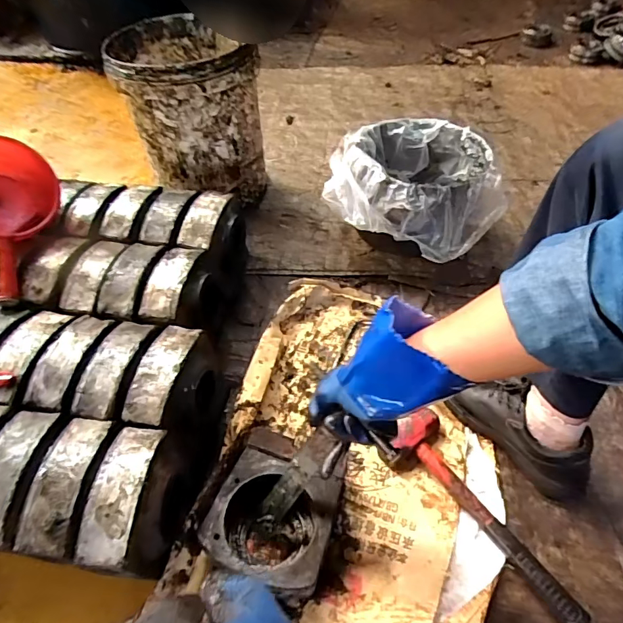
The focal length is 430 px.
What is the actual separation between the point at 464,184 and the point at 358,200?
20.2cm

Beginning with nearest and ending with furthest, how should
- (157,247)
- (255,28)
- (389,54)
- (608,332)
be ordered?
(608,332) → (157,247) → (389,54) → (255,28)

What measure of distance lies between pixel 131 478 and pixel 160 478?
3.3cm

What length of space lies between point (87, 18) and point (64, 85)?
0.267m

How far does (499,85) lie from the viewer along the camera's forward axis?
4.177 ft

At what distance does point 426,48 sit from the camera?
1.412m

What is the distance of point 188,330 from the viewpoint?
64.4 centimetres

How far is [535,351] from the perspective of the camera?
327 millimetres

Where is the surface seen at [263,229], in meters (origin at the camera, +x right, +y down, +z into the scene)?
(-0.113, -0.193, 0.997)

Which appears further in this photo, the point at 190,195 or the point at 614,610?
the point at 190,195

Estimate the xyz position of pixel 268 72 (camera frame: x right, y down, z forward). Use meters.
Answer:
(-0.146, -0.811, 1.446)

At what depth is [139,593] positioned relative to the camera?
0.596 meters

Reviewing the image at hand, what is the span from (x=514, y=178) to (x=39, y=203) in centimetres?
105.3

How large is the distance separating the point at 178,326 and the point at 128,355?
0.085 metres

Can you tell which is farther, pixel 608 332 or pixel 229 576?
pixel 608 332

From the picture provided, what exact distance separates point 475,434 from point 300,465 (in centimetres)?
32.1

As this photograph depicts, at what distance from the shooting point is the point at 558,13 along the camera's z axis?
1438 millimetres

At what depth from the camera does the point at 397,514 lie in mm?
623

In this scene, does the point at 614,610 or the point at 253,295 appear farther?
the point at 253,295

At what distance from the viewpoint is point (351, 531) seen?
60.2cm

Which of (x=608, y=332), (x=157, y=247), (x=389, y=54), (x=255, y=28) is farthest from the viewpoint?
(x=255, y=28)

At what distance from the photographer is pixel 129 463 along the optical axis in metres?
0.509

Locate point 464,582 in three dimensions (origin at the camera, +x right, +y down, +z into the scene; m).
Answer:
(0.204, 0.360, 0.565)
